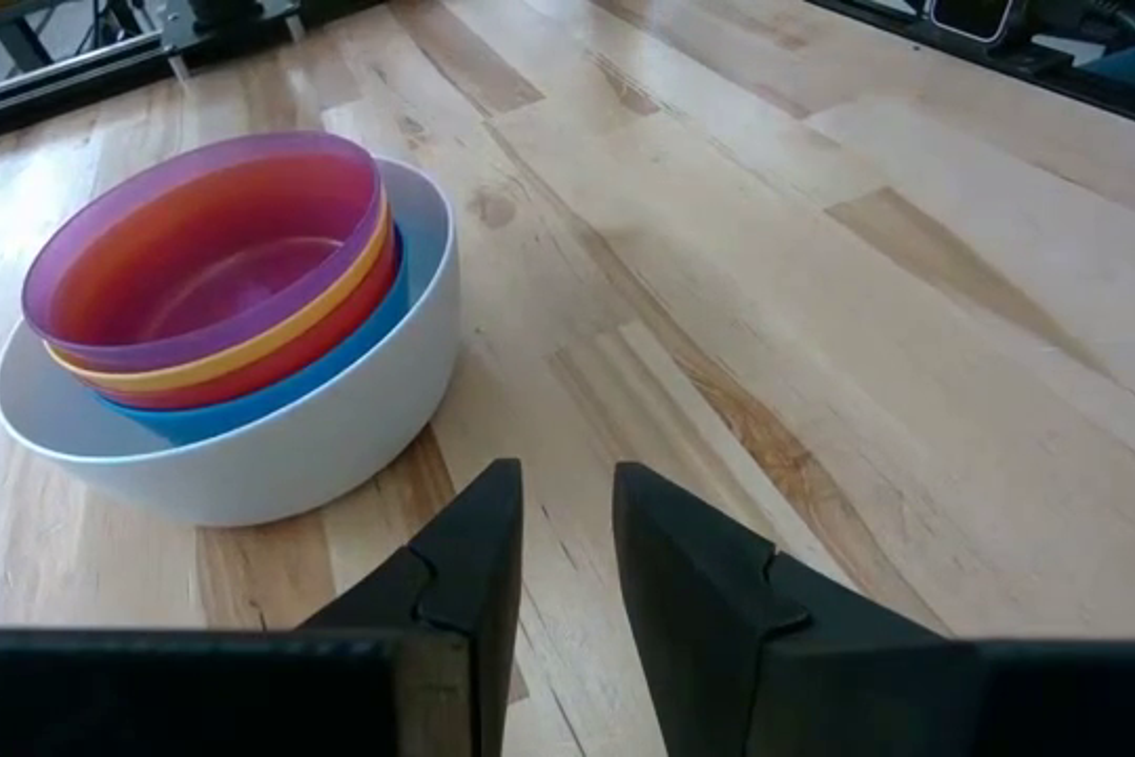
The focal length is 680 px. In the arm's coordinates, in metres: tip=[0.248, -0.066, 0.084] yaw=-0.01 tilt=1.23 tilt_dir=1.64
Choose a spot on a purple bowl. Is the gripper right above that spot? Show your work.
Purple bowl: pixel (232, 211)
Going straight down, the gripper lands at: (626, 732)
Error right in the picture: about -0.126 m
Error up in the picture: about 0.179 m
Picture right, in the arm's axes = (cos(yaw), sin(yaw)) = (cos(-0.01), sin(-0.01)) = (1.000, -0.010)
Picture up, in the arm's axes = (-sin(yaw), cos(yaw)) = (0.010, 1.000)
Move = error right * picture right + error up * picture up = -0.126 * (1.000, -0.010) + 0.179 * (0.010, 1.000) = (-0.124, 0.180) m
New position = tip + move = (0.248, -0.066) + (-0.124, 0.180) = (0.124, 0.114) m
Distance to move = sqrt((-0.124)^2 + 0.180^2) = 0.219 m
Lined up (within 0.02 m)? 0.219 >= 0.02, so no
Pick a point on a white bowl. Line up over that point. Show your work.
White bowl: pixel (326, 430)
Going straight down, the gripper lands at: (626, 732)
Error right in the picture: about -0.073 m
Error up in the picture: about 0.070 m
Picture right, in the arm's axes = (cos(yaw), sin(yaw)) = (cos(-0.01), sin(-0.01)) = (1.000, -0.010)
Picture up, in the arm's axes = (-sin(yaw), cos(yaw)) = (0.010, 1.000)
Move = error right * picture right + error up * picture up = -0.073 * (1.000, -0.010) + 0.070 * (0.010, 1.000) = (-0.072, 0.071) m
New position = tip + move = (0.248, -0.066) + (-0.072, 0.071) = (0.176, 0.005) m
Distance to move = sqrt((-0.072)^2 + 0.071^2) = 0.101 m
Lined up to begin with (within 0.02 m)? 0.101 >= 0.02, so no
